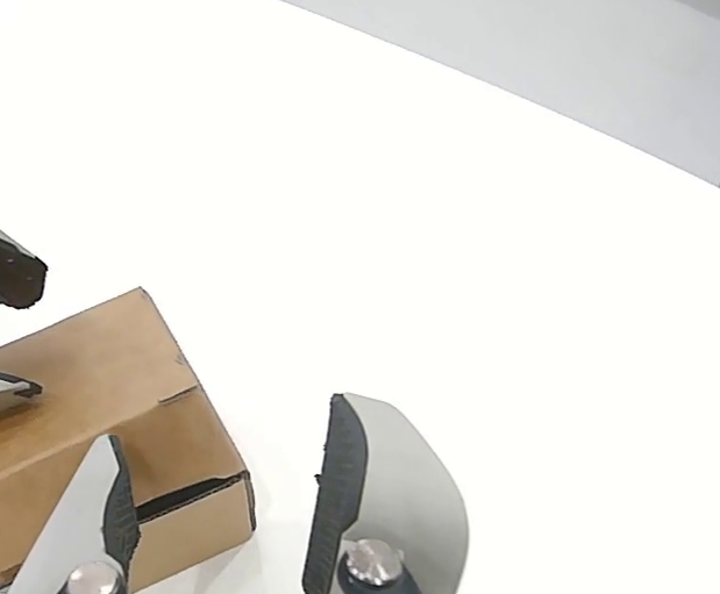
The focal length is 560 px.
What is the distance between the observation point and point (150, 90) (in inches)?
14.94

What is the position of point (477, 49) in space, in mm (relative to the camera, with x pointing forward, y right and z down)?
(1492, 255, -549)

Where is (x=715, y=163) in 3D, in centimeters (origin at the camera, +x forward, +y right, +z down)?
(133.6, 70.3, -25.4)

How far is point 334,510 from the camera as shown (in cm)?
9.2

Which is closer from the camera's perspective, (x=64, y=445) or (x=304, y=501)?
(x=64, y=445)

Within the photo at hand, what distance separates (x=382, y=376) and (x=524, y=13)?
152.1cm

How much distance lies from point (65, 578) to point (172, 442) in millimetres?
74

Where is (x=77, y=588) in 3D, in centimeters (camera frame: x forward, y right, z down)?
(6.9, -4.0, 4.2)

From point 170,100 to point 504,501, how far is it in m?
0.31

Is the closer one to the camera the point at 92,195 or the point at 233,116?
the point at 92,195

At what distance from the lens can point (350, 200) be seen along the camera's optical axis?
338 millimetres

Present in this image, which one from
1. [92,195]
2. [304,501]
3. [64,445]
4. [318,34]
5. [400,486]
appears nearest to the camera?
[400,486]

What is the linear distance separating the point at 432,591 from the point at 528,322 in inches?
9.18

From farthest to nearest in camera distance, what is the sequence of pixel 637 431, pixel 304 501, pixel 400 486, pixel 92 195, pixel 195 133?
1. pixel 195 133
2. pixel 92 195
3. pixel 637 431
4. pixel 304 501
5. pixel 400 486

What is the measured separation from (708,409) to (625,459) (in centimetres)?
5.1

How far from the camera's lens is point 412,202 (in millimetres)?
341

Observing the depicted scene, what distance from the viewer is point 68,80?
37.9 cm

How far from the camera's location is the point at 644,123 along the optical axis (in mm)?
1387

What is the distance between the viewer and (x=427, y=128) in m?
0.38

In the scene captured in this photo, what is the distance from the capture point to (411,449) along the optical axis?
0.10 metres

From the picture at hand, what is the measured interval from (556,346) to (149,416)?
0.707 feet

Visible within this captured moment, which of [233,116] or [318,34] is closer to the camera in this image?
[233,116]

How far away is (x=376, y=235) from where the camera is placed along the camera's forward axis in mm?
325
